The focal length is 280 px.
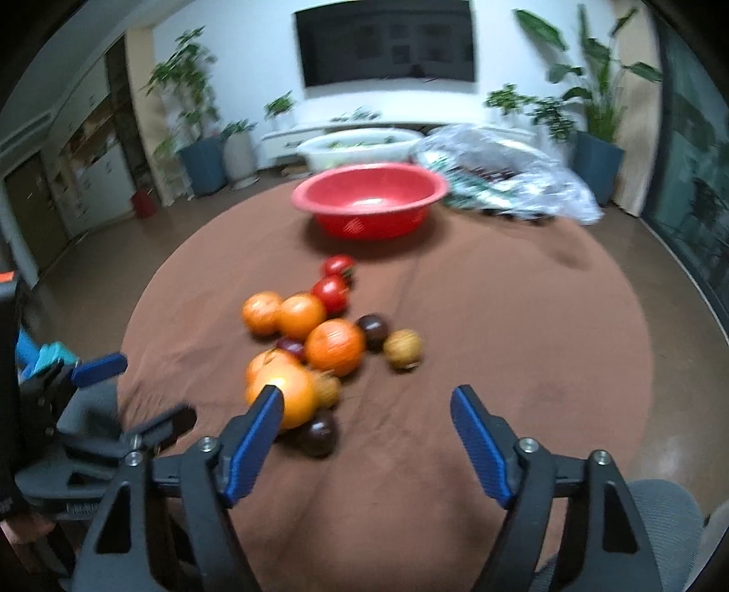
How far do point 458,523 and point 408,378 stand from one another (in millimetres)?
109

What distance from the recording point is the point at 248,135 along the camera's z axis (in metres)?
1.831

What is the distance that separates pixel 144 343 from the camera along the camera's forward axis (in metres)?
0.244

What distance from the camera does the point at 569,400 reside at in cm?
16.5

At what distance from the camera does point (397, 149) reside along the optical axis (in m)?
0.403

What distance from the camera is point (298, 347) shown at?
20.3 centimetres

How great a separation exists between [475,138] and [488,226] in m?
0.188

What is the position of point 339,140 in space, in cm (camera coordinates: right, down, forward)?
(-5.7, -39.0, 53.2)

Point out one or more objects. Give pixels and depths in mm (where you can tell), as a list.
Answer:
- tall broad-leaved plant (597, 91)
- brown cloth (501, 318): 229 mm
- large black flat-screen television (387, 43)
- red plastic basin (369, 200): 402 mm
- floor (674, 364)

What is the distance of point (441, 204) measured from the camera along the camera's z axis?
0.386 m

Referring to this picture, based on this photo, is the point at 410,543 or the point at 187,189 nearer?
the point at 410,543

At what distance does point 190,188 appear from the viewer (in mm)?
2145

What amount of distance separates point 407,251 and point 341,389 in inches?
7.10

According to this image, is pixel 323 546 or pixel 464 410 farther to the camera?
pixel 323 546

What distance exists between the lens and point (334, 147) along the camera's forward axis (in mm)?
527

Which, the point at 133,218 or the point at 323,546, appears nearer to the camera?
the point at 323,546

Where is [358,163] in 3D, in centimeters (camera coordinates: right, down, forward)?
(-1.1, -24.8, 40.9)

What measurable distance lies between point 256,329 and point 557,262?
341 mm
